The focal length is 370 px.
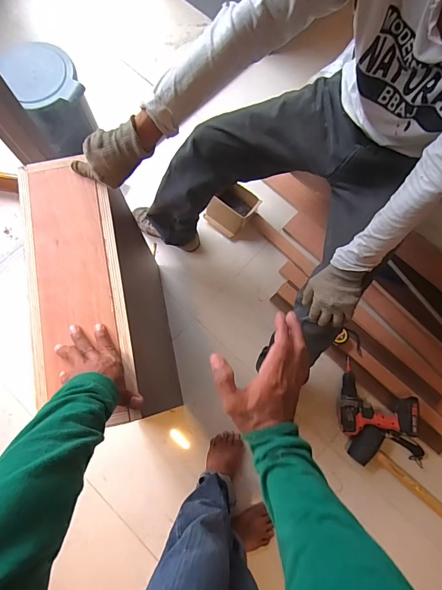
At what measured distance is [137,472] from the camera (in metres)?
1.119

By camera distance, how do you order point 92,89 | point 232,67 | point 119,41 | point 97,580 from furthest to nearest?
point 119,41 → point 92,89 → point 97,580 → point 232,67

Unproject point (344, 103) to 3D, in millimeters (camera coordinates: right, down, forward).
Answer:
(273, -421, 810)

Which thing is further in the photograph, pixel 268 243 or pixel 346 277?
pixel 268 243

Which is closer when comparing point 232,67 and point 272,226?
point 232,67

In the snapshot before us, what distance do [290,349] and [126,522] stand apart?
3.057ft

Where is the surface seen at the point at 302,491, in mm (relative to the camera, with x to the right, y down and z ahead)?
(85, 205, 383)

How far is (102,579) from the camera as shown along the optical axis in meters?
1.041

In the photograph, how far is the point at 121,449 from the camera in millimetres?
1115

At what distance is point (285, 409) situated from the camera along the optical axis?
0.466 meters

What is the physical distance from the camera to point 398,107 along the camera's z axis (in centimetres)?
65.0

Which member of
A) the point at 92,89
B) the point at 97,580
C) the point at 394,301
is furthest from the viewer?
the point at 92,89

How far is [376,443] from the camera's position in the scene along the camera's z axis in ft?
3.630

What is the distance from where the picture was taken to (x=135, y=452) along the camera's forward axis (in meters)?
1.124

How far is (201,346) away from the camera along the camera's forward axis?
124.3cm

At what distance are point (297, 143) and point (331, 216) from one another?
18.8 cm

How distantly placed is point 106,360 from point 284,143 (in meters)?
0.636

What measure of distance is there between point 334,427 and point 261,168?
80.7cm

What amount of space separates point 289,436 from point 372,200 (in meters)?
0.605

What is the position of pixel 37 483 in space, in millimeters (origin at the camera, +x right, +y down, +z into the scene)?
(-148, 152, 295)

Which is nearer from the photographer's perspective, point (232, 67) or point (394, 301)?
point (232, 67)

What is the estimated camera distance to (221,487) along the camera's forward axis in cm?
94.1

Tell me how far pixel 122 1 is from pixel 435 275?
1.714 meters
